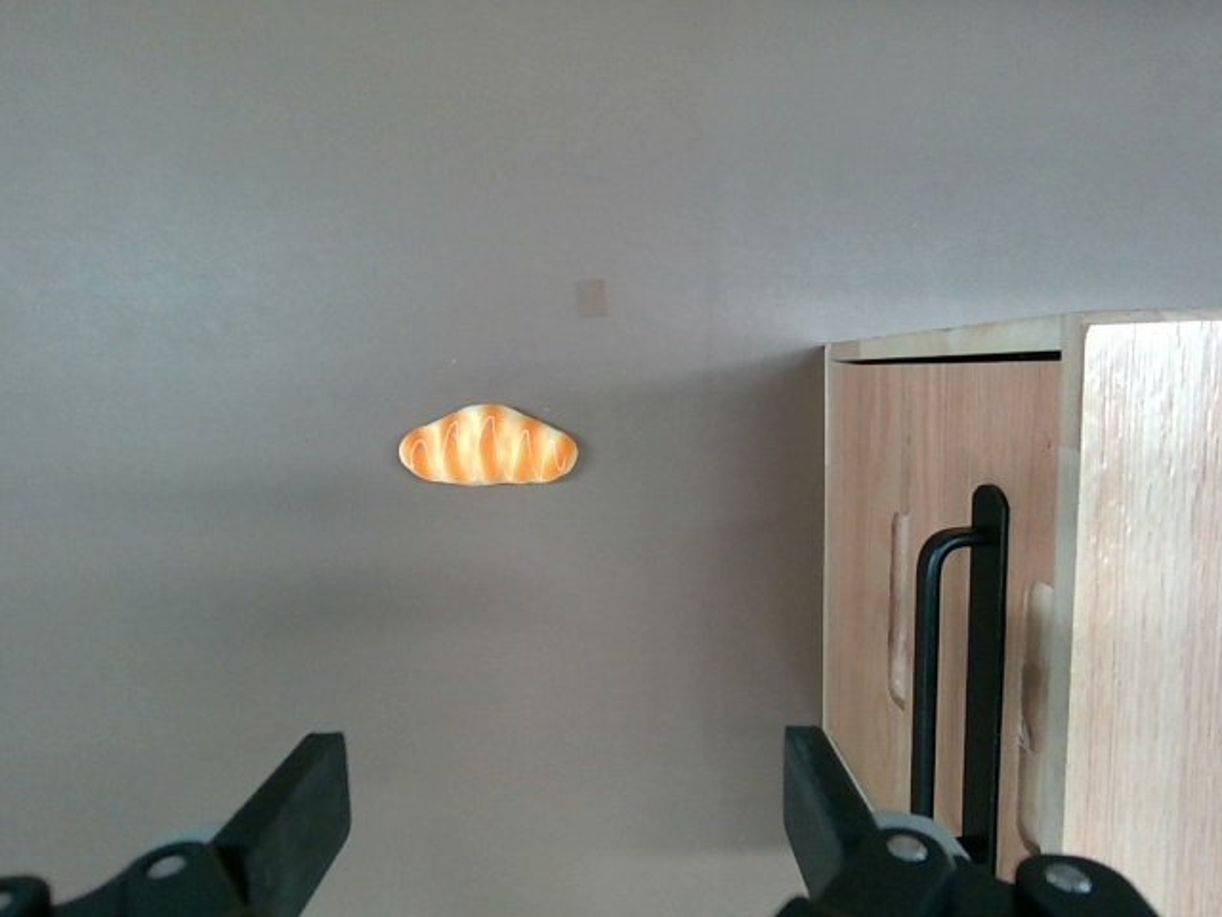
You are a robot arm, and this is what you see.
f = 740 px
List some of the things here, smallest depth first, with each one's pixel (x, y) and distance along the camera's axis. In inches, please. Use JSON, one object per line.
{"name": "wooden cabinet", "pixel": [1100, 434], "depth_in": 10.7}
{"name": "orange bread toy", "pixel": [474, 444], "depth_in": 22.0}

